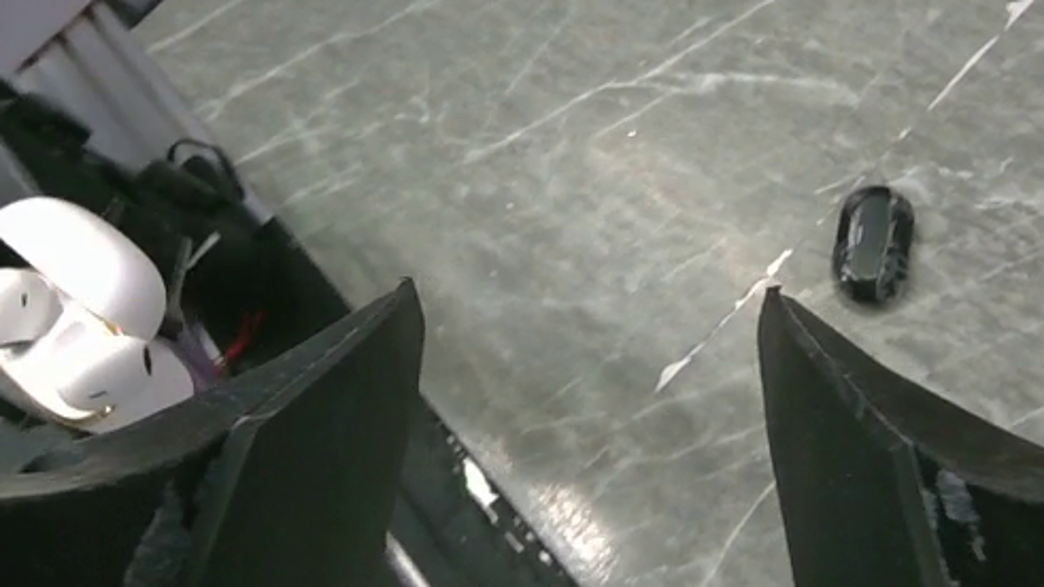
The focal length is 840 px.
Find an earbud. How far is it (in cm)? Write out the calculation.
Pixel: (11, 307)
Edges: (14, 269), (14, 343)
Span in pixels = 343 - 269 = 74 px
True span: about 1.7 cm
Depth = focal length * true span / span in pixels = 840 * 1.7 / 74 = 19.3 cm
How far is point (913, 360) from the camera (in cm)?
44.7
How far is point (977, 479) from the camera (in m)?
0.069
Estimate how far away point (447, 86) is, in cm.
57.5
